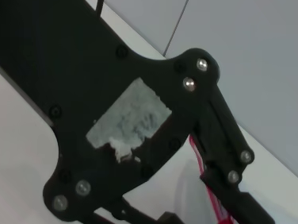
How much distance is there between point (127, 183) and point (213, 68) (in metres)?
0.06

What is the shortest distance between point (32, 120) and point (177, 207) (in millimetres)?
149

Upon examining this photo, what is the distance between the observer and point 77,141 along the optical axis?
174 millimetres

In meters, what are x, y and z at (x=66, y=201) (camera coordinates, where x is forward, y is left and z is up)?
(0.174, 0.030, -0.032)

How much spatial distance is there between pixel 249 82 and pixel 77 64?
388 millimetres

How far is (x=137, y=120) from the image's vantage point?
0.18m

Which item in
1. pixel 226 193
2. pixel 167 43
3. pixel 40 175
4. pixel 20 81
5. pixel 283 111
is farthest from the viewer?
pixel 167 43

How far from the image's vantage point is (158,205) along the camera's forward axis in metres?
0.39

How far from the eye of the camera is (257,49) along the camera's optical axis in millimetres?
520

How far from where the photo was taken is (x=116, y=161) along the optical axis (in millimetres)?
176

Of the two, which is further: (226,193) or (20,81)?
(226,193)

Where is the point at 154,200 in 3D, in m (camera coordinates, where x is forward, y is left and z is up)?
(0.395, -0.004, -0.073)

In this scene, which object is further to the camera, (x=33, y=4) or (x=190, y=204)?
(x=190, y=204)

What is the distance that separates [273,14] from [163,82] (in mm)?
349

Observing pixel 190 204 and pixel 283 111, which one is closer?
pixel 190 204

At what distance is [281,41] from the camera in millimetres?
494

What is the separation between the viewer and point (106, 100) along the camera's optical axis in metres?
0.18

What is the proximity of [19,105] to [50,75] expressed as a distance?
27.8 cm

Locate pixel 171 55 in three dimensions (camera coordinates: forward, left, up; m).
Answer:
(0.633, -0.030, 0.075)

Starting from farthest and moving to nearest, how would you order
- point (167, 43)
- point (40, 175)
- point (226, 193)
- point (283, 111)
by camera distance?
point (167, 43), point (283, 111), point (40, 175), point (226, 193)

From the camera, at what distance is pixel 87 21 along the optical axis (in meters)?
0.17

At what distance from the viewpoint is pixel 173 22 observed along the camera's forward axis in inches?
24.34

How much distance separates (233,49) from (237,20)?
0.03 meters
